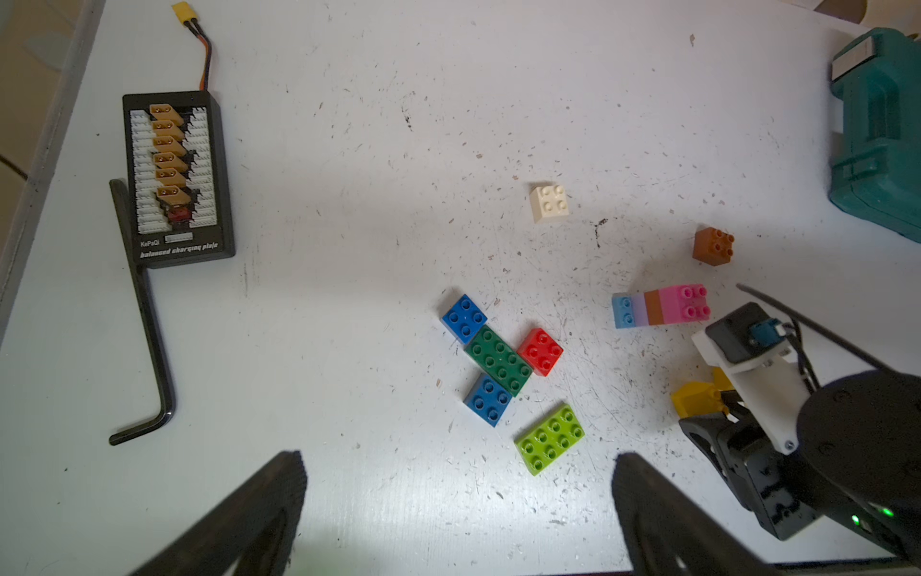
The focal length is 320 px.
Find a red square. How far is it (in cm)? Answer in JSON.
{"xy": [540, 350], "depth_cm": 30.5}
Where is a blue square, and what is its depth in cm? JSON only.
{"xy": [464, 318], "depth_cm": 29.7}
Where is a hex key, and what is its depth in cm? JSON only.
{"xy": [149, 324], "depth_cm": 26.3}
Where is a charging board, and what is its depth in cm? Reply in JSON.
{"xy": [173, 175], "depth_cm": 26.9}
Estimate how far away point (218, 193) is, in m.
0.279
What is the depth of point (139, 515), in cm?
24.6
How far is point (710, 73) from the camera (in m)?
0.431
